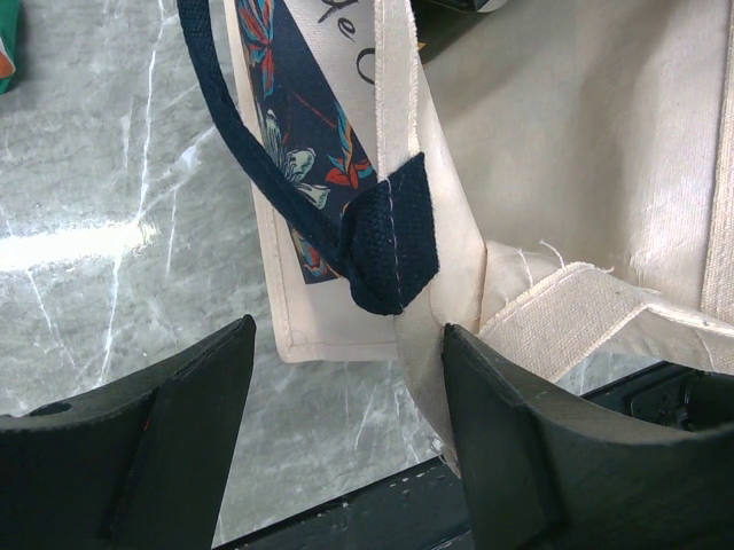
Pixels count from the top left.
<question>The spot at (180, 329) to the spot at (95, 250), how far? (in centimeters) No need to be exact. Write numbers in words.</question>
<answer>Seven centimetres.</answer>
<question>The spot at (286, 354) to the spot at (291, 457), how far? (in centimeters) No need to be exact. Write numbers in words.</question>
<answer>Eight centimetres.</answer>
<question>The spot at (188, 390) to the spot at (692, 202), how far? (in centimeters) No need to be exact. Write numbers in words.</question>
<answer>Nineteen centimetres.</answer>
<question>Say the depth of the spot at (291, 457). (in centimeters) No need to be exact. Write numbers in words.</question>
<answer>Thirty-two centimetres.</answer>
<question>Is it the spot at (692, 202) or the spot at (188, 390) that's closer to the camera?</question>
<answer>The spot at (188, 390).</answer>
<question>For this image, determine the depth of the spot at (180, 329). (in centimeters) No need to be exact. Write numbers in words.</question>
<answer>Thirty centimetres.</answer>
<question>I'm trying to figure out if the spot at (548, 461) or the spot at (286, 354) is closer to the camera. Which?</question>
<answer>The spot at (548, 461).</answer>
